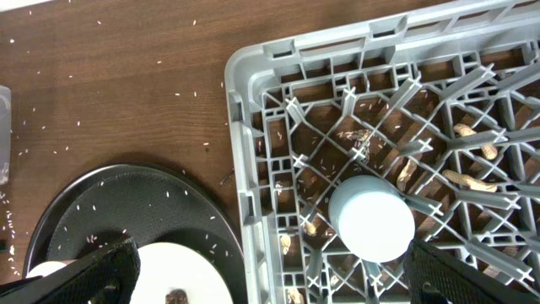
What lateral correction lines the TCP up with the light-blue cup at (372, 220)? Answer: It's 8.1 cm right.
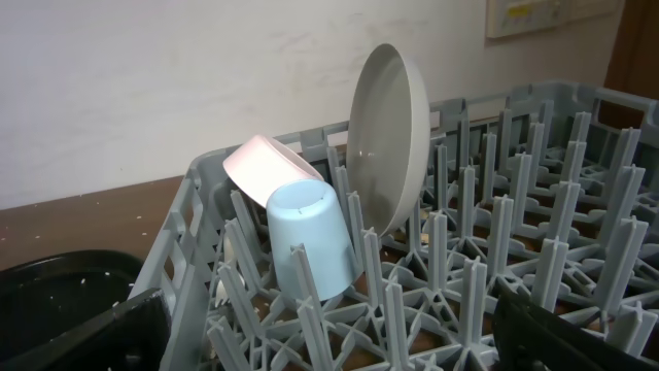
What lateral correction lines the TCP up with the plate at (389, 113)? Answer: It's 6.0 cm right.
